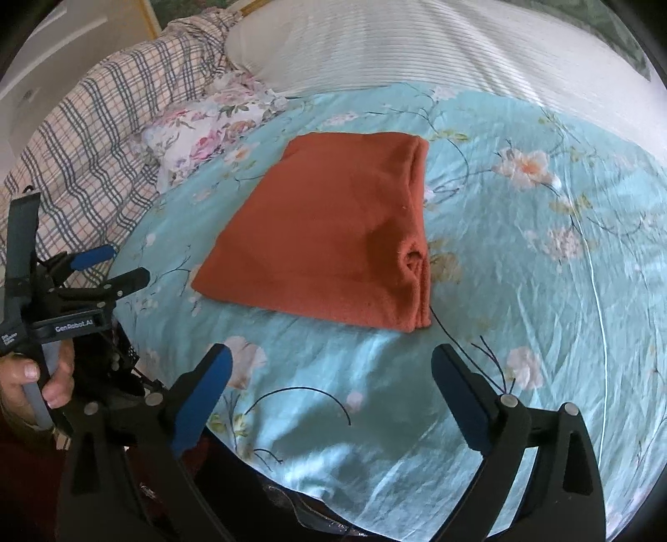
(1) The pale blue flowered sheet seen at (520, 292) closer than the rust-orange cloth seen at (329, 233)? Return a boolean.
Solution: True
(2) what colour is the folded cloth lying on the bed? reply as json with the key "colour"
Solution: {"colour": "rust orange"}
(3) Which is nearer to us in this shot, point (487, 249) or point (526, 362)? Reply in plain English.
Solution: Point (526, 362) is nearer.
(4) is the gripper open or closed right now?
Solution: the gripper is open.
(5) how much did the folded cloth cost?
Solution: i can't tell its price from a photo.
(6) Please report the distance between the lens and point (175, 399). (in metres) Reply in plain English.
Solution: About 0.068 meters.
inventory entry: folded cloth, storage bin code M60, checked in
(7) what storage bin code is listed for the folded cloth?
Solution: bin code M60
